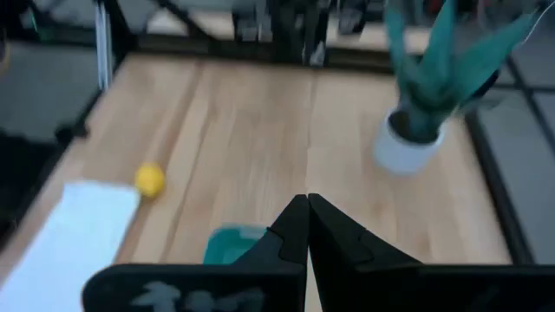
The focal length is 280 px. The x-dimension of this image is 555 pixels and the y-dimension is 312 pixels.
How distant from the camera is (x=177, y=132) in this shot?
1.686ft

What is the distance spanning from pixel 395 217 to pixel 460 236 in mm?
96

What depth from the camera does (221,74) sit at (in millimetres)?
604

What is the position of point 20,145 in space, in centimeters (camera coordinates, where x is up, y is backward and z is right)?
(2.1, -48.4, -45.0)

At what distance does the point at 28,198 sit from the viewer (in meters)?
0.431

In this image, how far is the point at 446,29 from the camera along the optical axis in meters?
0.329

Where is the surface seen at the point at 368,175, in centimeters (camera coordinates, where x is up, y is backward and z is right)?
(-3.1, -47.1, 15.1)

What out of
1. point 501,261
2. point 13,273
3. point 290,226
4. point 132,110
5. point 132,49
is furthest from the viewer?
point 132,49

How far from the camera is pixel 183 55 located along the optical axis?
2.070 ft

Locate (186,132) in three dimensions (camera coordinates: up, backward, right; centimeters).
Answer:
(4.6, -51.4, -17.0)

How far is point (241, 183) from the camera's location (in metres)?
0.458

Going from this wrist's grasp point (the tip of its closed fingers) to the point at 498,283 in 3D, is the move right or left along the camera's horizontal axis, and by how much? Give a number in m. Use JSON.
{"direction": "right", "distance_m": 0.017}

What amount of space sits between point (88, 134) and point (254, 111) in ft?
0.998

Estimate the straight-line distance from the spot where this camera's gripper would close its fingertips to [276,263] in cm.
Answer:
5.3

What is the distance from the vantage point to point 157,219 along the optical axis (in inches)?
16.57

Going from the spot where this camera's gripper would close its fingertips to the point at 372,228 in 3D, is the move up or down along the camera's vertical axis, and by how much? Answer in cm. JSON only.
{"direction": "down", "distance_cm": 8.8}

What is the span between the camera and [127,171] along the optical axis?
0.465 metres

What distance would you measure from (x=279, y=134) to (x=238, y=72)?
0.193 m

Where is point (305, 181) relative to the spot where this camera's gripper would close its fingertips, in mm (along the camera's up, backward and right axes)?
(-21, -353, 34)

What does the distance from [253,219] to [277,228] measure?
0.360m

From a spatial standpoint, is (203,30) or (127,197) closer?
(127,197)

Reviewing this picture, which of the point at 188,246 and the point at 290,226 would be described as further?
the point at 188,246

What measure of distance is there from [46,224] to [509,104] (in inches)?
89.24

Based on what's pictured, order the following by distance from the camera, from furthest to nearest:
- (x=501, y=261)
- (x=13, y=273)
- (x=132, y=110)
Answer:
(x=132, y=110) → (x=501, y=261) → (x=13, y=273)

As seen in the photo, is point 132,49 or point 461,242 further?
point 132,49

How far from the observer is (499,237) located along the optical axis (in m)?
0.415

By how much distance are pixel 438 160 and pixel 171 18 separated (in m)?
0.672
